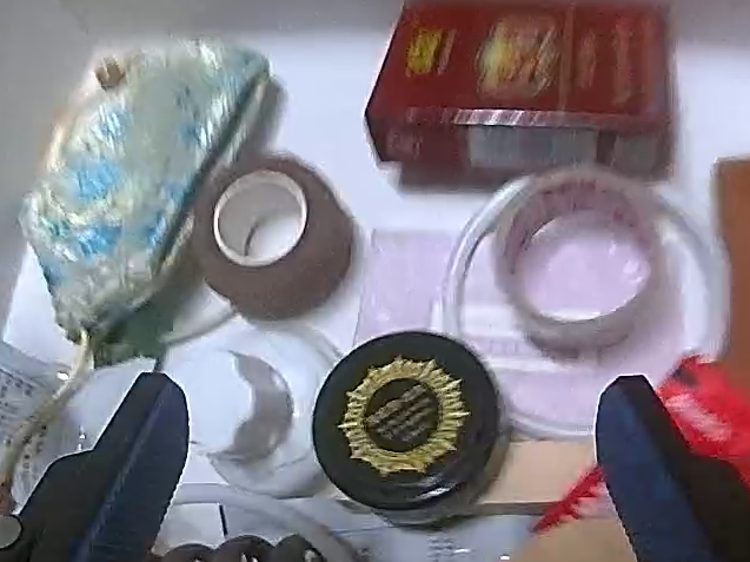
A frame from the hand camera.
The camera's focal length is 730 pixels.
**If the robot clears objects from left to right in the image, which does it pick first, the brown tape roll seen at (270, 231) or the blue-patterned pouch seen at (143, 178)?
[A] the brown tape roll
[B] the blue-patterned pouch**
B

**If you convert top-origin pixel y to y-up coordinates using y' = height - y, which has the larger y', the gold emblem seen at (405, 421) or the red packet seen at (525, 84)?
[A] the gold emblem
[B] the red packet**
B

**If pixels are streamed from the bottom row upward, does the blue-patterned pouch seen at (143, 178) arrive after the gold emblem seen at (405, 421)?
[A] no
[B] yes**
B

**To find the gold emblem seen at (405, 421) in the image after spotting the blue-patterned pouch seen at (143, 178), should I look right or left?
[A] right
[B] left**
A

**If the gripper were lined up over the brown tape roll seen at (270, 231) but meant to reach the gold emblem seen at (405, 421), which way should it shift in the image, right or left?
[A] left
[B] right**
B

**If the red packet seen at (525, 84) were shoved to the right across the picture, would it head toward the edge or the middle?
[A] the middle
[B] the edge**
B

